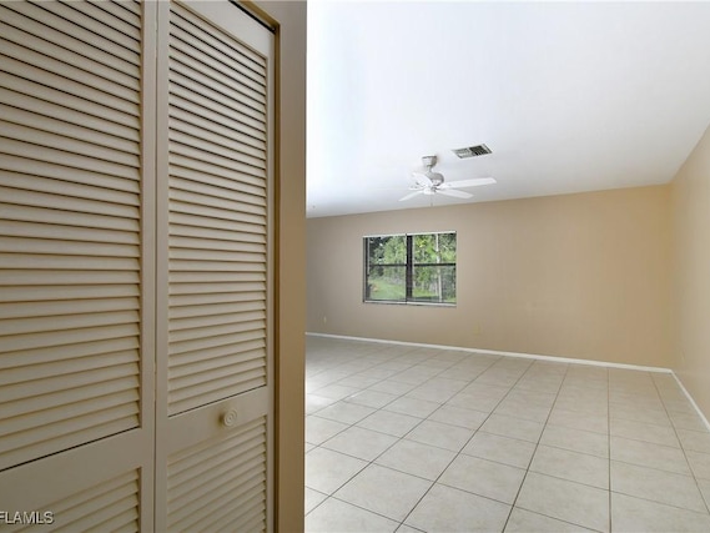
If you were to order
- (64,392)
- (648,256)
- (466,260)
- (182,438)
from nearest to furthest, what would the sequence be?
1. (64,392)
2. (182,438)
3. (648,256)
4. (466,260)

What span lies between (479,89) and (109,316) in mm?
2423

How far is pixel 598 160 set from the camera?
3.81 meters

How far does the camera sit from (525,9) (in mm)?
1679

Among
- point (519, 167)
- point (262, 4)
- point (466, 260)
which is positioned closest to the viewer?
point (262, 4)

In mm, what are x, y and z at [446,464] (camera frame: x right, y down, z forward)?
(611, 1323, 2489)

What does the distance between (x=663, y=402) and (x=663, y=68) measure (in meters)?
3.23

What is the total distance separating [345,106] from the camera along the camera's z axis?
2726mm

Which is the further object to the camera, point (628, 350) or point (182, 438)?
point (628, 350)

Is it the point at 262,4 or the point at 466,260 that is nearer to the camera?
the point at 262,4

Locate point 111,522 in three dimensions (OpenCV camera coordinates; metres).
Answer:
(-0.50, 0.53, 0.80)

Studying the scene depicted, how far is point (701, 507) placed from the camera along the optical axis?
2.02m

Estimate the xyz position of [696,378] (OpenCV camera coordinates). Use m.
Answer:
(3.17, 1.04, 3.38)

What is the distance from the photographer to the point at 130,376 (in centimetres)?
83

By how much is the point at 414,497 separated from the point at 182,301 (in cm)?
188

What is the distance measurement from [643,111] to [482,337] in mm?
4008

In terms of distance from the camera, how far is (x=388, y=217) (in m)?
6.93

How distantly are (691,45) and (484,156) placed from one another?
6.12ft

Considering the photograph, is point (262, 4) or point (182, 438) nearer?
point (182, 438)

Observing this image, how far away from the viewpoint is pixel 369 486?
2.26m

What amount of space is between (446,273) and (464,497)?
4.54m

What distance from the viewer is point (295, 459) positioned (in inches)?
48.5

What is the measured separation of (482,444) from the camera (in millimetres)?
2768
